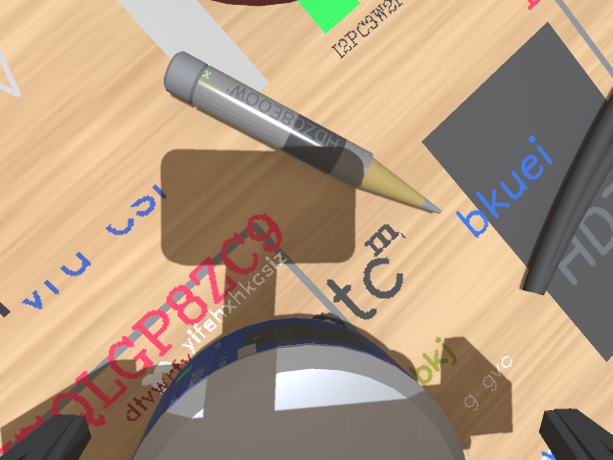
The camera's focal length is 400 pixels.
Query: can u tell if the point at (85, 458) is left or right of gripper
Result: Left.
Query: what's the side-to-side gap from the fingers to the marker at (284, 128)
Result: 0.8 centimeters left.
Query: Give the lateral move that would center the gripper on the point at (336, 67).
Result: 0.8 centimeters right.
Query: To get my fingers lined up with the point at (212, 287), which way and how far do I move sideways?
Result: 3.0 centimeters left.
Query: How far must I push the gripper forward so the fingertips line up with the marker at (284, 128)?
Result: 5.0 centimeters.
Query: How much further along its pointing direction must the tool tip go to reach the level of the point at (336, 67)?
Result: 7.1 centimeters.
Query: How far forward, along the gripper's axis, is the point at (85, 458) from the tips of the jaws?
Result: 1.9 centimeters.
